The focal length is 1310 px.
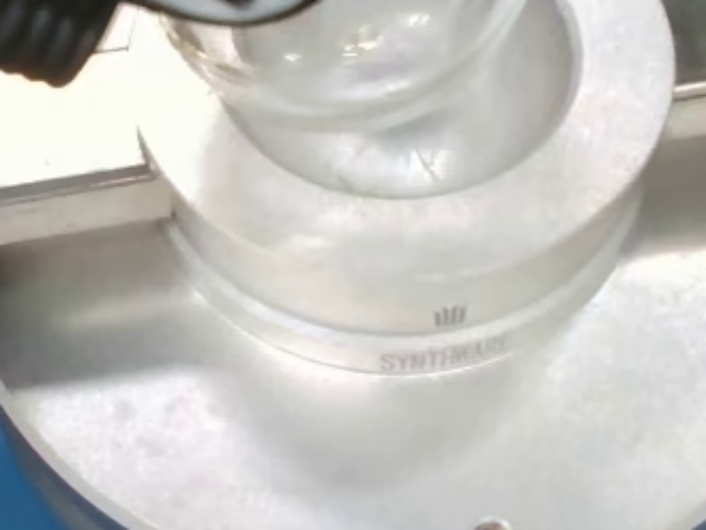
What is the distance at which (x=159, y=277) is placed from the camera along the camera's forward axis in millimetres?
196

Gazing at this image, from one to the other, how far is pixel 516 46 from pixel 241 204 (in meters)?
0.044

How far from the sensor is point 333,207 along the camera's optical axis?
0.577 ft

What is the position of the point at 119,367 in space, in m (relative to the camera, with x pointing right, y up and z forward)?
(-0.034, -0.015, 0.189)

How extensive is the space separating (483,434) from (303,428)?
2.5 centimetres

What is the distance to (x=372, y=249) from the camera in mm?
174

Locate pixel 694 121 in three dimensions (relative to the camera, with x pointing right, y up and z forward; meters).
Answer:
(0.050, 0.021, 0.198)

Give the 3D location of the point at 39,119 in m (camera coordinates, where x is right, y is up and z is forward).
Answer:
(-0.045, 0.021, 0.186)

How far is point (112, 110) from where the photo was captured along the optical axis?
7.37 inches

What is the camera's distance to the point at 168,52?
0.608 feet

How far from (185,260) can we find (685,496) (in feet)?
0.255

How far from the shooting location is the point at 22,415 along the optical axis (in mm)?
185

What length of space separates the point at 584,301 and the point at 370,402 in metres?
0.035

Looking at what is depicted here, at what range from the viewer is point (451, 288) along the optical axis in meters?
0.175

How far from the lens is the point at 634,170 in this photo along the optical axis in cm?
17.8

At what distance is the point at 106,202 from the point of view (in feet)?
0.618

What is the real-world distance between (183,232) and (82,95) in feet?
0.081

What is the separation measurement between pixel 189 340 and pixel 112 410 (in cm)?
1.5
